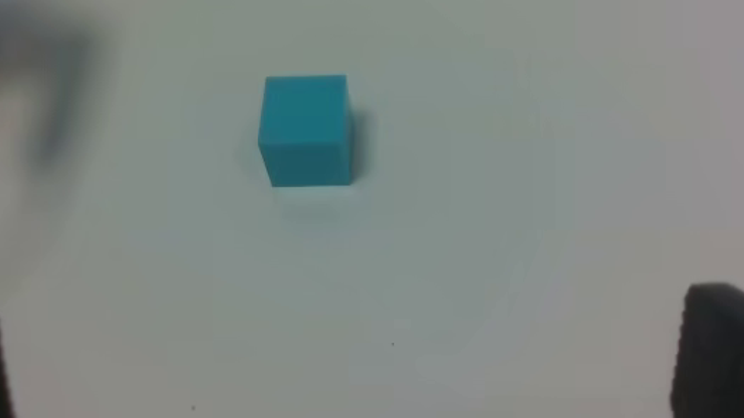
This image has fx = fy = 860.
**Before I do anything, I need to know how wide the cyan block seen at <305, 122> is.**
44 millimetres

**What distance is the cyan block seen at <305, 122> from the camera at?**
407 millimetres

